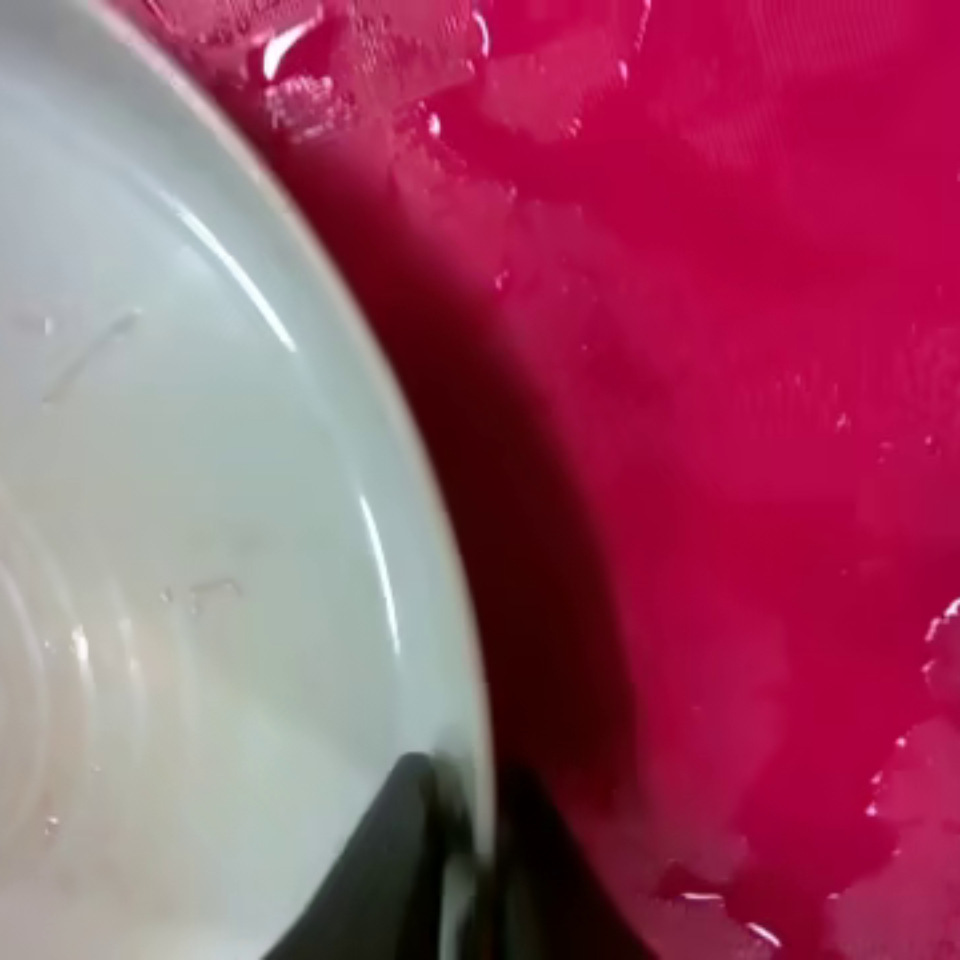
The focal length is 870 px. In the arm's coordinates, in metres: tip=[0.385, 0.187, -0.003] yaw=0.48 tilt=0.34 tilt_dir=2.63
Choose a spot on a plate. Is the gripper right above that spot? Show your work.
Plate: at (65, 614)
Going straight down, the gripper lands at: (474, 762)
Error right in the image: about -0.054 m
Error up in the image: about 0.015 m
Image right, in the arm's axes = (cos(yaw), sin(yaw)) = (cos(0.48), sin(0.48)) = (0.887, 0.462)
Image up, in the arm's axes = (-sin(yaw), cos(yaw)) = (-0.462, 0.887)
Move = error right * image right + error up * image up = -0.054 * (0.887, 0.462) + 0.015 * (-0.462, 0.887) = (-0.055, -0.012) m
New position = tip + move = (0.385, 0.187) + (-0.055, -0.012) = (0.330, 0.175) m
Distance to move = sqrt((-0.055)^2 + (-0.012)^2) = 0.056 m
Lined up (within 0.02 m)? 0.056 >= 0.02, so no
